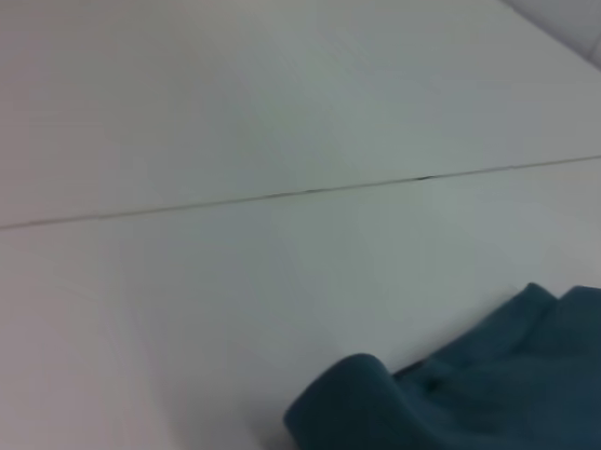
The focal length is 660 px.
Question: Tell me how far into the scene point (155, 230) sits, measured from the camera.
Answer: 36.5 cm.

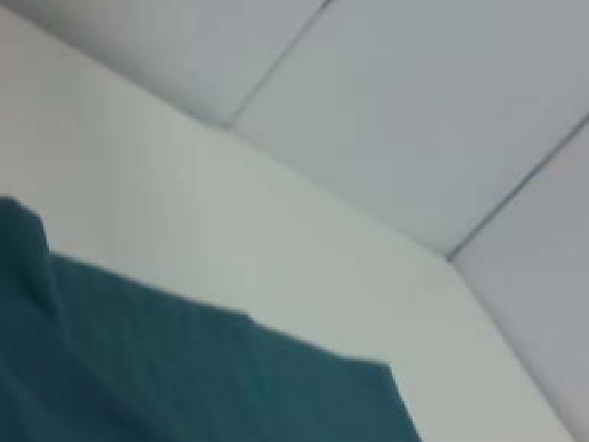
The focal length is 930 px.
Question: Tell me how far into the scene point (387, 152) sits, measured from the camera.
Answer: 104.9 cm.

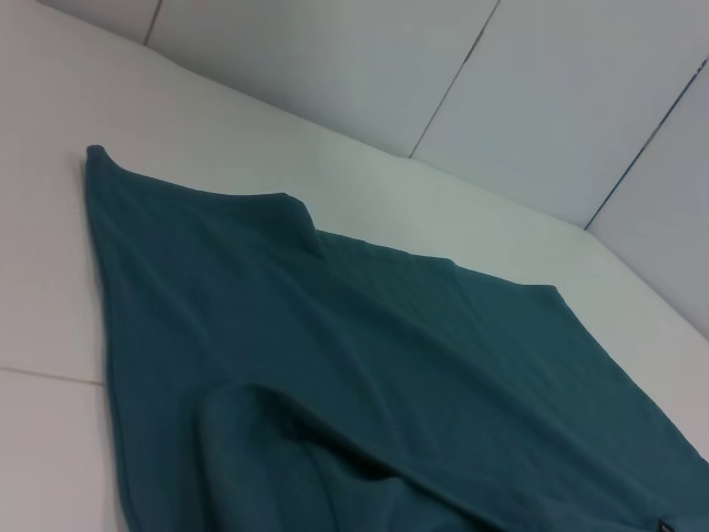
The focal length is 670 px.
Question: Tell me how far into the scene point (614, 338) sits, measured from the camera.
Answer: 76.0 cm.

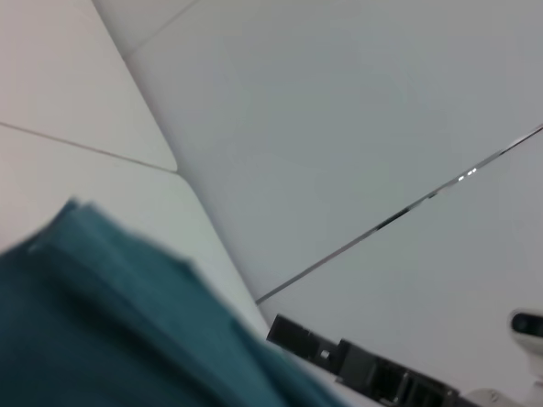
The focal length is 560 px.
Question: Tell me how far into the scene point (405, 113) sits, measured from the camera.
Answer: 64.4 cm.

